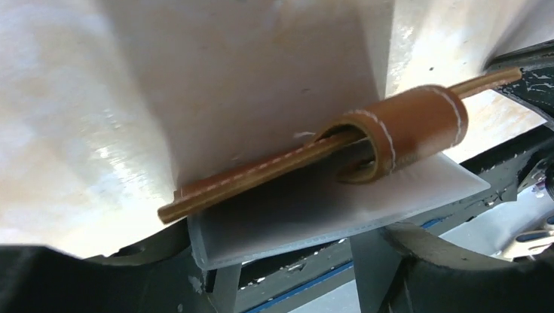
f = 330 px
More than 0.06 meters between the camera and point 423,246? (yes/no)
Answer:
yes
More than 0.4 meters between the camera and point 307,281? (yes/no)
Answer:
no
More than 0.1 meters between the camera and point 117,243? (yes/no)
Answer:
yes
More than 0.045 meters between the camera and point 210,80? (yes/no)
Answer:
yes
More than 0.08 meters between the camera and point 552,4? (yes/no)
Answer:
yes
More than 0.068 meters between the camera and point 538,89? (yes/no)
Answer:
yes
